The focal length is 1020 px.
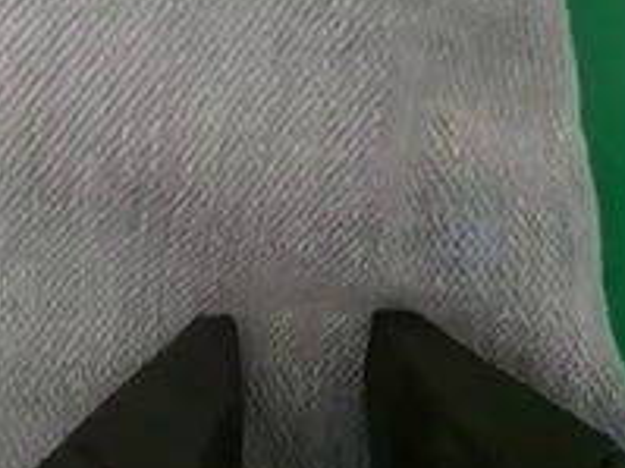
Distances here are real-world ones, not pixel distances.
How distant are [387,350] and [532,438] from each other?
0.082 feet

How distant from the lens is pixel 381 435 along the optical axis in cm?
10.4

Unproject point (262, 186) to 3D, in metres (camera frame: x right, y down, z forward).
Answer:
(-0.006, -0.005, 0.107)

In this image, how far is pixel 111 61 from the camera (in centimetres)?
10.7

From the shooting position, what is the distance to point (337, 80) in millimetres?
107

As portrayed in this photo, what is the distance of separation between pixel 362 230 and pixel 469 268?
0.037 ft

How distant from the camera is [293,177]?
10.7 centimetres

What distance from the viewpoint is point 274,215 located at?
0.11 metres

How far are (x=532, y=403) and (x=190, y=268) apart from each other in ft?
0.13

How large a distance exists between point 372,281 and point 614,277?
33mm

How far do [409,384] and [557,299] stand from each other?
0.072ft

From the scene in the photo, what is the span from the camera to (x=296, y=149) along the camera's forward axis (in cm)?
10.7

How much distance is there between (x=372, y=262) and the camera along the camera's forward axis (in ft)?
0.35

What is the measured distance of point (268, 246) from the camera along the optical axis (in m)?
0.11

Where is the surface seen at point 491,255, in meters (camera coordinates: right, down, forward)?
(0.018, 0.002, 0.107)

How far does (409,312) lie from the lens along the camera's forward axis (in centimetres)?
10.6

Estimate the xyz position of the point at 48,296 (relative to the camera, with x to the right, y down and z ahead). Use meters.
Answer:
(-0.029, 0.007, 0.108)
